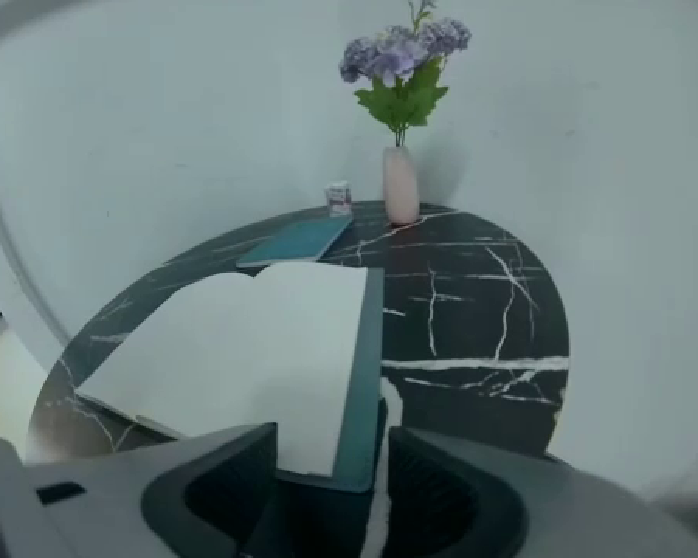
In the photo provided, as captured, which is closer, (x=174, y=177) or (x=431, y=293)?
(x=431, y=293)

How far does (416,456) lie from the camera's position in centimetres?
6.9

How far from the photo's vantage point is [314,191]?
2.711 ft

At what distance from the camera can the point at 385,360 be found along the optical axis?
0.501ft

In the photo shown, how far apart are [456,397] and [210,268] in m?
0.436

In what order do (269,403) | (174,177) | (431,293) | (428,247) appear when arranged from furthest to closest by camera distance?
(174,177) > (428,247) > (431,293) > (269,403)

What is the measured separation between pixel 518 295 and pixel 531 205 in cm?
29.8

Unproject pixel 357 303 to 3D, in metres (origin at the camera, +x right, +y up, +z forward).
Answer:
(0.008, -0.022, 0.209)

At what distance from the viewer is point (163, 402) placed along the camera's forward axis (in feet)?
0.425

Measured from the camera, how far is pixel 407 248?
317 millimetres

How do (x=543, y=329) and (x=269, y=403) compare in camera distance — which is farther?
(x=543, y=329)

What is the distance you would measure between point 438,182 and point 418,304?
40.7 cm

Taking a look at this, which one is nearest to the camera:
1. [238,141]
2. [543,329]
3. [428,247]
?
[543,329]

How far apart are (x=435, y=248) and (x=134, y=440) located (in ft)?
1.226

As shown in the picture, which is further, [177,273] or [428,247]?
[177,273]

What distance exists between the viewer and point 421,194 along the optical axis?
542mm

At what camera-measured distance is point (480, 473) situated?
48 millimetres

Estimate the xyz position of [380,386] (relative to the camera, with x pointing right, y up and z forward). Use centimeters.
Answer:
(2.0, -6.6, 13.4)

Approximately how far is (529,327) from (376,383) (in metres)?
0.129

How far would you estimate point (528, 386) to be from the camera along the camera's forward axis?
0.114 meters

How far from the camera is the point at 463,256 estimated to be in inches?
10.85

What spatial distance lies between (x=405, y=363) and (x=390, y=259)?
16.7cm

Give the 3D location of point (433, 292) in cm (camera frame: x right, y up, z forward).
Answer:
(8.0, -1.1, 21.7)
